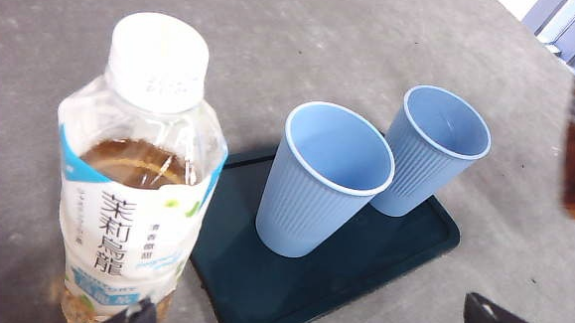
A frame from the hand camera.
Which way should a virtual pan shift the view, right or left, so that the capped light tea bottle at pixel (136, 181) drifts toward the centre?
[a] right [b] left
b

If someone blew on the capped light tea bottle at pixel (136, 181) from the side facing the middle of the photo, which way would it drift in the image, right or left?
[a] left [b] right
a

